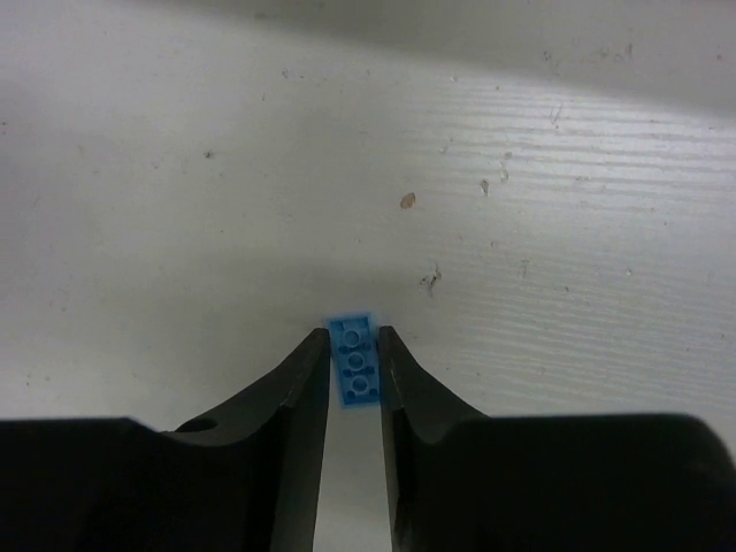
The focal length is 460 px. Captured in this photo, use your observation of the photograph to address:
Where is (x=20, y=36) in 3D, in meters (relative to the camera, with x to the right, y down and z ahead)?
(-0.126, -0.087, 0.162)

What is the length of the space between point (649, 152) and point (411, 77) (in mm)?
76

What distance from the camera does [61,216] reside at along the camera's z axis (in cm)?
16.6

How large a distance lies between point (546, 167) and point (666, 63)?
1.75 inches

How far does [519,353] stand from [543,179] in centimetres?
5.6

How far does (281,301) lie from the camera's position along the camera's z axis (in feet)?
0.516

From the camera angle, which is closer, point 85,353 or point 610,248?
point 610,248

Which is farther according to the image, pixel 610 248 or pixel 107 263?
pixel 107 263

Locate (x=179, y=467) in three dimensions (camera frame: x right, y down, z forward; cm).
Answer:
(-1.6, 1.6, 3.9)

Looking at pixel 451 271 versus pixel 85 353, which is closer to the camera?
pixel 451 271

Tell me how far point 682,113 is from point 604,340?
72 millimetres

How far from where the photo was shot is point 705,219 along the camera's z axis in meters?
0.136

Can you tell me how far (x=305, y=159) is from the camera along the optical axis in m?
0.151

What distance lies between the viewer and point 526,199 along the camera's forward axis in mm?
143

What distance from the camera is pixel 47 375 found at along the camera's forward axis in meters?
0.174

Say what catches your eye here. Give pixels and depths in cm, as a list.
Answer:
- small light blue brick (353, 366): 14.8 cm

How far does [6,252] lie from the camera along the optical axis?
0.561 feet

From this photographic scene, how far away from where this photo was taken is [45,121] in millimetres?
163
